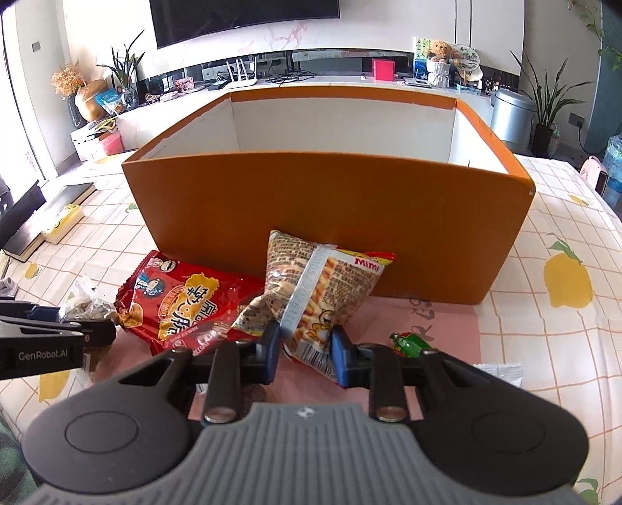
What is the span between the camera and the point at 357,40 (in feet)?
4.361

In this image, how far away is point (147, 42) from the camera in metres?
1.377

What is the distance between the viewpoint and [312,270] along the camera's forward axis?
0.138 m

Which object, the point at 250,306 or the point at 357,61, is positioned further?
the point at 357,61

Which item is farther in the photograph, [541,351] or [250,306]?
[541,351]

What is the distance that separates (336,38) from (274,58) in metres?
0.402

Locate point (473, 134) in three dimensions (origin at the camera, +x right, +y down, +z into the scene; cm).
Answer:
(16.3, -12.5, 23.2)

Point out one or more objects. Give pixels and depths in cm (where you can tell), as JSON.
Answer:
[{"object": "yellow Mimi bag", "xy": [318, 295], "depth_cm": 13.3}, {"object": "pink mat", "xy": [438, 334], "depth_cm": 19.2}, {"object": "white sachet", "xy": [502, 371]}, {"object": "open orange box", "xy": [331, 221], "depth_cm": 18.1}, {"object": "green candy", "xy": [410, 342], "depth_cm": 17.0}]

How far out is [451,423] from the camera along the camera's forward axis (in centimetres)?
5.0

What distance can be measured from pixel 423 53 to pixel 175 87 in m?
1.665

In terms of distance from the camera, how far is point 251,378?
91mm

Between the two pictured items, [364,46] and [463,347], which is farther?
[364,46]

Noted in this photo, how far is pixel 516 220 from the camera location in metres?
0.147

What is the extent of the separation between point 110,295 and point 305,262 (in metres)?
0.220

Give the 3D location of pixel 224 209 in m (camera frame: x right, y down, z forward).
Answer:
(-0.057, -0.036, 0.193)

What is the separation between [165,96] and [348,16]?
1254 mm

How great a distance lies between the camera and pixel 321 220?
182 millimetres

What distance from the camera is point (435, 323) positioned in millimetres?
198
